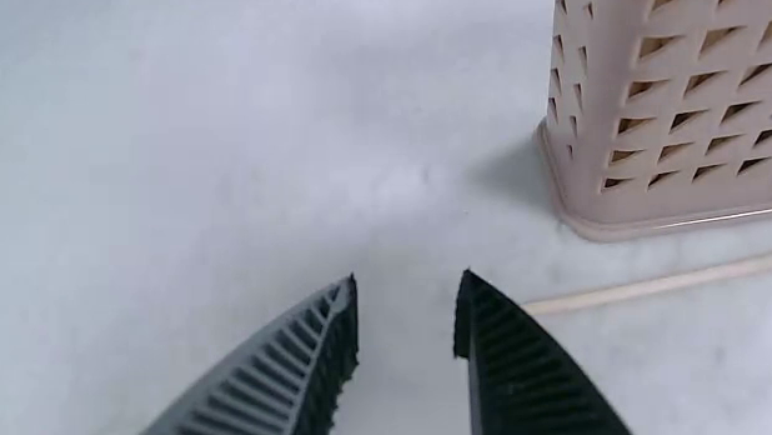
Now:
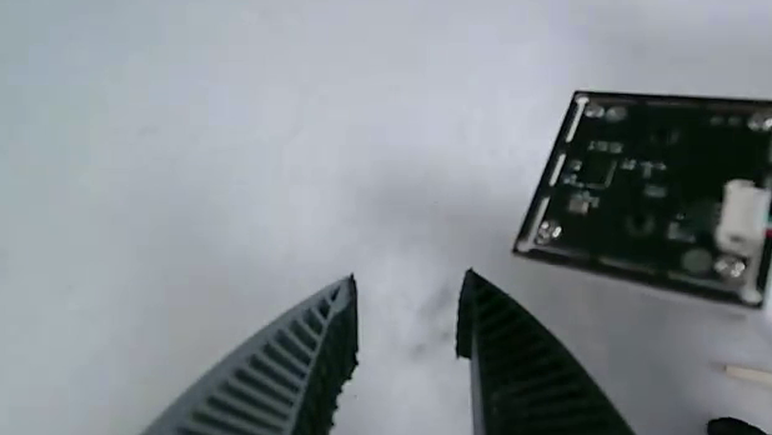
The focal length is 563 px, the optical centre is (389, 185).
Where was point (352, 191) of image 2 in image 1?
[133, 290]
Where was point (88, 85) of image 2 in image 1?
out of view
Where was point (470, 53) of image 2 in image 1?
[220, 114]
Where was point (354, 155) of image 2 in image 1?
[127, 254]
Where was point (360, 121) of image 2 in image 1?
[126, 218]
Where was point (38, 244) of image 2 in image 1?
out of view
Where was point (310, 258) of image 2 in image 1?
[103, 375]
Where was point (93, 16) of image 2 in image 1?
out of view
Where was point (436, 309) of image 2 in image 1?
hidden
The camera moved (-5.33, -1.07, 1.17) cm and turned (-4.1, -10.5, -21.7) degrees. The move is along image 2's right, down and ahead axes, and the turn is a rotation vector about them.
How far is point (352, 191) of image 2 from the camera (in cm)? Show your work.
In image 1: (133, 290)
Lens distortion: small
Without the rotation = (133, 290) rotated by (4.1, 10.5, 21.7) degrees = (236, 168)
Parallax in x = 236 - 352 = -116 px
Pixels from centre = 236 - 389 = -153 px
Depth = (focal length * move right - pixels from centre * move ahead) / parallax = (563 * (-5.33) - (-153) * 1.17) / (-116) = (-3000.79 - (-179.01)) / (-116) = -2821.78 / (-116) = 24.3 cm
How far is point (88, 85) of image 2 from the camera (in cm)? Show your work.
In image 1: out of view, so can't triangulate
Depth ≈ 29.8 cm
